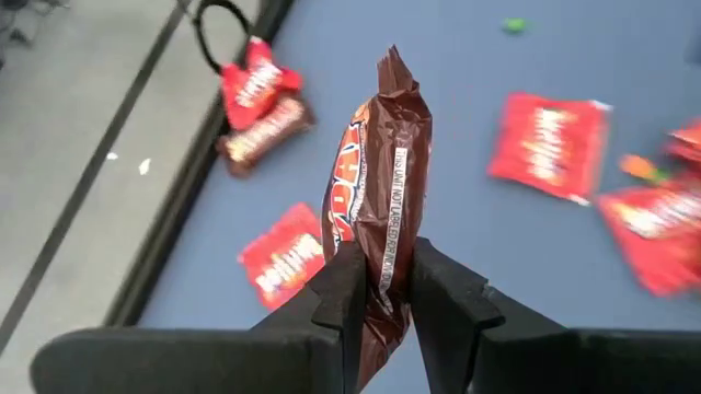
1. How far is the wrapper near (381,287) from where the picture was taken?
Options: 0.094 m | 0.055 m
0.094 m
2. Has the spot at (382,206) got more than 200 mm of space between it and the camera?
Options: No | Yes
No
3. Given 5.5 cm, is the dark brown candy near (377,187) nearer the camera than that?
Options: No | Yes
No
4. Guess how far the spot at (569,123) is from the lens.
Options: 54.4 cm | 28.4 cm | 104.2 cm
28.4 cm
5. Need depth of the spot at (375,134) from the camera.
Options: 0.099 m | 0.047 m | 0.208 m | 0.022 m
0.099 m
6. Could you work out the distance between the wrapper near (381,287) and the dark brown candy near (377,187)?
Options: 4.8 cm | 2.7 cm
2.7 cm
